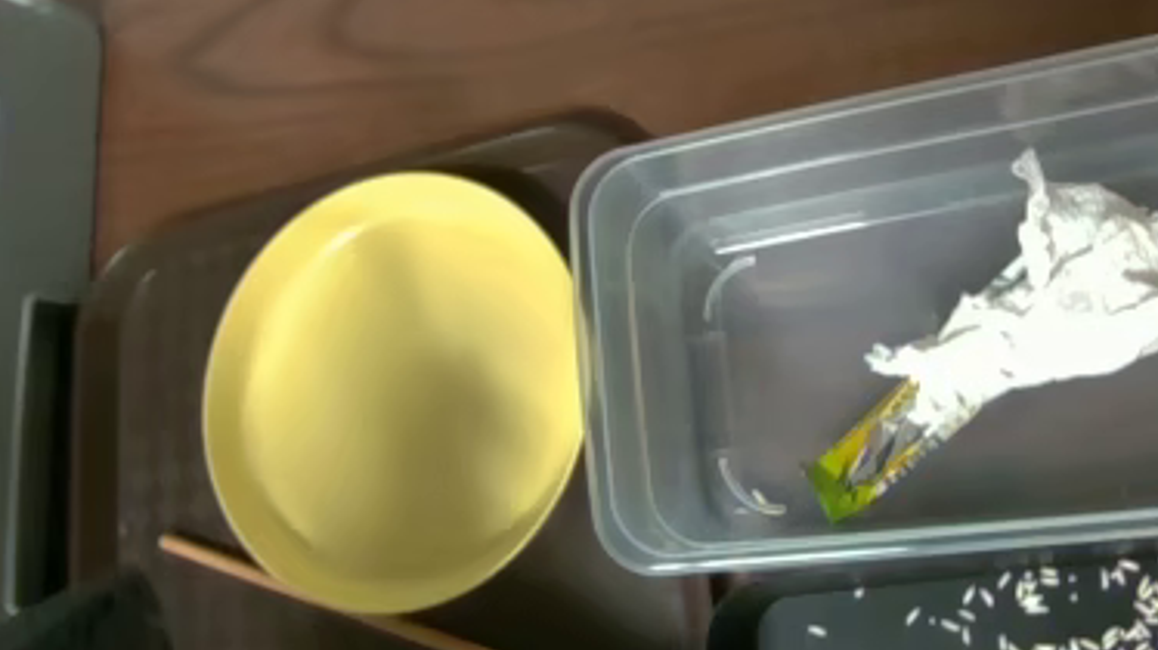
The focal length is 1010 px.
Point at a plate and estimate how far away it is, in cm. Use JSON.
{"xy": [394, 407], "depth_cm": 44.1}
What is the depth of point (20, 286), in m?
0.474
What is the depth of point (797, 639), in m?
0.369
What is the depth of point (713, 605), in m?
0.380
